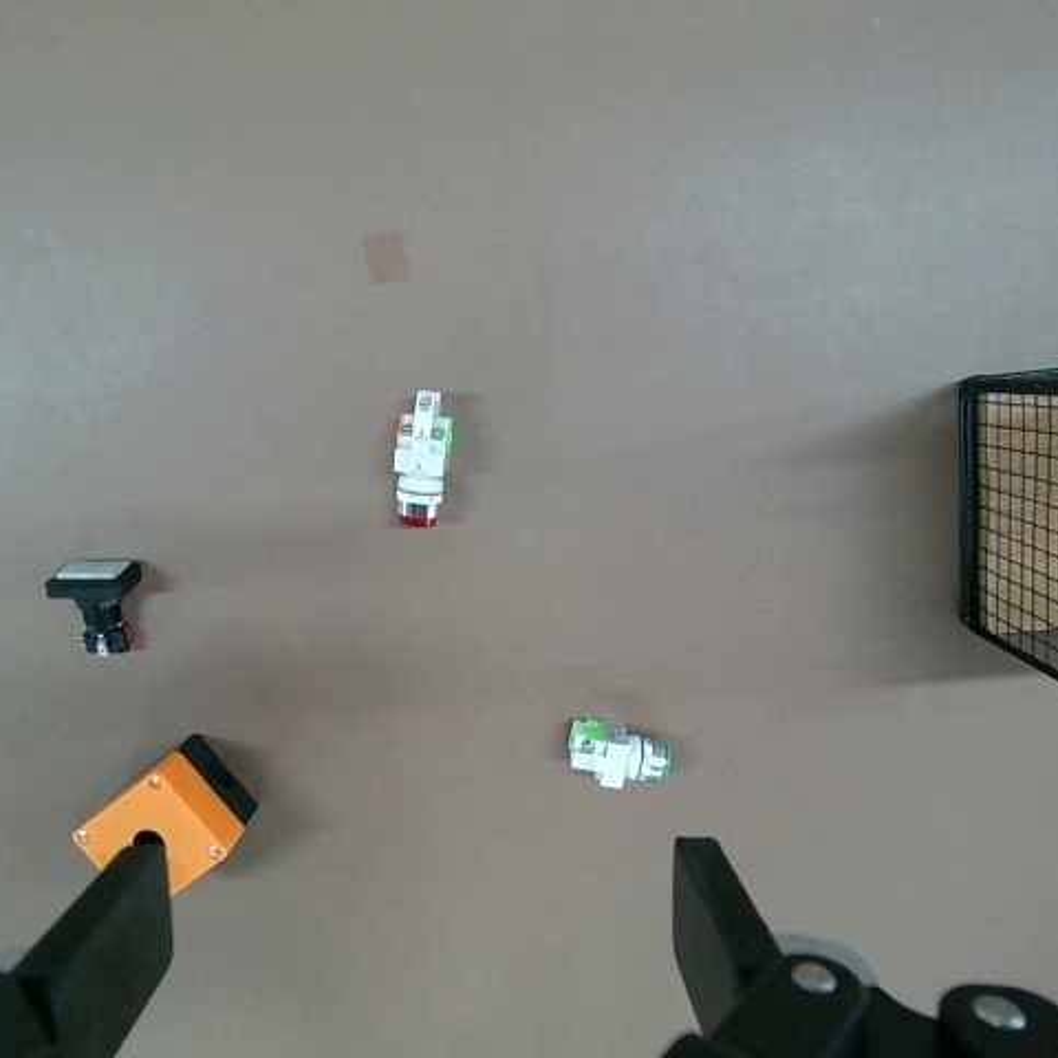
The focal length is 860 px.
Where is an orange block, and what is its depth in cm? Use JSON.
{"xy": [188, 803], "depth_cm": 53.6}
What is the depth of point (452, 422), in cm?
54.4
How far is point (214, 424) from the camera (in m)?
0.554
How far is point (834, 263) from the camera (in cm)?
51.0
